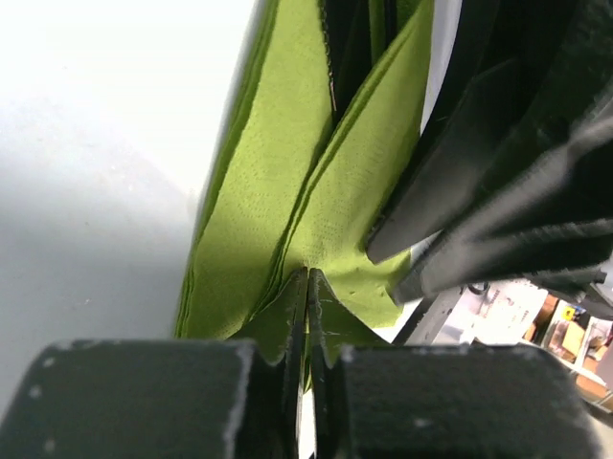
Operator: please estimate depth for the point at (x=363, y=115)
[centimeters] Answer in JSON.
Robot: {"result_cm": 13.2}
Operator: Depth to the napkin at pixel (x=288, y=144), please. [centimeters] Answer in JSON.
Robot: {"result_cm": 11.5}
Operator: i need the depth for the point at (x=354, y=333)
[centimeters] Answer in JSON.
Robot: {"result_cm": 8.4}
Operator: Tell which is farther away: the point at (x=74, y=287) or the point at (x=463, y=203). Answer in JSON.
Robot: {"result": "point at (x=463, y=203)"}
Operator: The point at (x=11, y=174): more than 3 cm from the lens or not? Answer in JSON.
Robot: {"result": true}
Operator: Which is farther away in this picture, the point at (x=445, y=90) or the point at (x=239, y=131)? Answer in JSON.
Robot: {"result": "point at (x=445, y=90)"}
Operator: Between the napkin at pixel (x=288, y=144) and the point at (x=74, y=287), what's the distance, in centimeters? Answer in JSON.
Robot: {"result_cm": 6.8}
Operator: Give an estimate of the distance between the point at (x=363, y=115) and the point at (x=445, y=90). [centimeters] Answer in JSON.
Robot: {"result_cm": 4.6}
